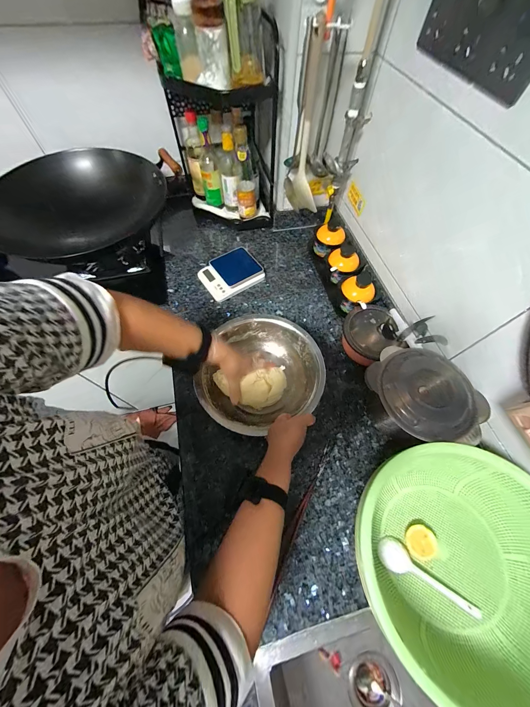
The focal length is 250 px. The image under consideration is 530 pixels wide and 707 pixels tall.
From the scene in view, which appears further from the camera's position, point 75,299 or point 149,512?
point 149,512

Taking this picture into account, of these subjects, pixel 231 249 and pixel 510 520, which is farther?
pixel 231 249

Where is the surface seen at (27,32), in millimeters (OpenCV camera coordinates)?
(-589, -796, 620)

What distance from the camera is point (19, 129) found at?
79.1 centimetres

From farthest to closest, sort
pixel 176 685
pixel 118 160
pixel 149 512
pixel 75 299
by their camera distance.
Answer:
1. pixel 118 160
2. pixel 149 512
3. pixel 75 299
4. pixel 176 685

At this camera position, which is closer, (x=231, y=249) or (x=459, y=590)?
(x=459, y=590)

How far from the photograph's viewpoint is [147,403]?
51.07 inches

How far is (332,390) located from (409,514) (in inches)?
11.19

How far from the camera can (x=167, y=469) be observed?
488 mm

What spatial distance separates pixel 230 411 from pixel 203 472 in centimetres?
13.8

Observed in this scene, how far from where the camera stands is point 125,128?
0.861m

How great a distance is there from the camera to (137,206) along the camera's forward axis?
80.2cm

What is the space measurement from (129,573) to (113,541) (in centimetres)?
3.5

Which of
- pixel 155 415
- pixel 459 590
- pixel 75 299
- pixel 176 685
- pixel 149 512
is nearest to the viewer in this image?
pixel 176 685

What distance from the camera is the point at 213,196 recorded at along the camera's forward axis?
0.883m

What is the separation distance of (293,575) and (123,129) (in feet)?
4.474

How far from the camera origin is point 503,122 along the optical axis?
2.241ft

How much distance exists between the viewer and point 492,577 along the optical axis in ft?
1.417

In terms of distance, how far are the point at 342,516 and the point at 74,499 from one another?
475 millimetres

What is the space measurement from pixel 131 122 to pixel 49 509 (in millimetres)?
1152

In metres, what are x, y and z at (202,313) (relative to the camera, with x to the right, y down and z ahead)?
(-0.183, -0.116, 0.727)

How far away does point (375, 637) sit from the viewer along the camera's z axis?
58.6 cm

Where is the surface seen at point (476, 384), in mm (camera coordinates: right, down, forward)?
(425, 62, 502)
